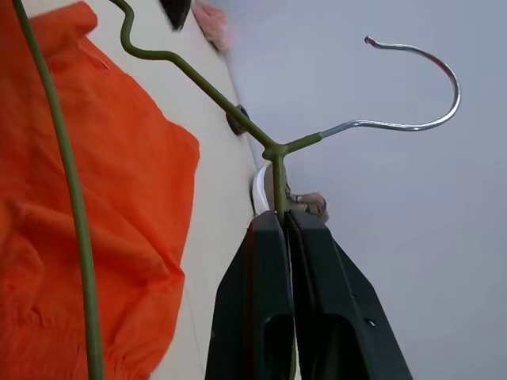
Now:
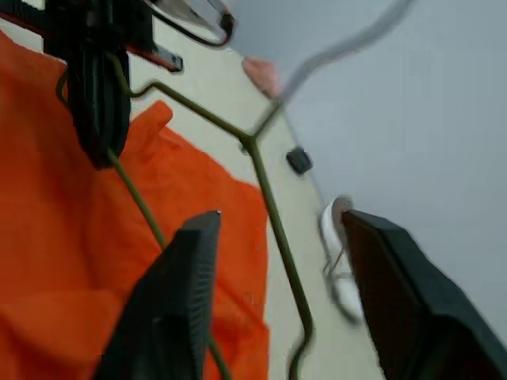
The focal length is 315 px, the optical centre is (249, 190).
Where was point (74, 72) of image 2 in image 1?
out of view
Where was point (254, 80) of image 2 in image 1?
[203, 27]
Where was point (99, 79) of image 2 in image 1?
out of view
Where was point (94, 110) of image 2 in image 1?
out of view
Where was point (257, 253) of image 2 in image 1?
[182, 197]
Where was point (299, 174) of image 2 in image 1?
[237, 134]
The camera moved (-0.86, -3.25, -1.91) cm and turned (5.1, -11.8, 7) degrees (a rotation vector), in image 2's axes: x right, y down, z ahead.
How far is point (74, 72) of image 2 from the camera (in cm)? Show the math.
Same point in image 1: out of view, so can't triangulate
Estimated depth ≈ 18.5 cm
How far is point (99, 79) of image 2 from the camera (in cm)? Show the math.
Same point in image 1: out of view, so can't triangulate
Estimated depth ≈ 18.4 cm
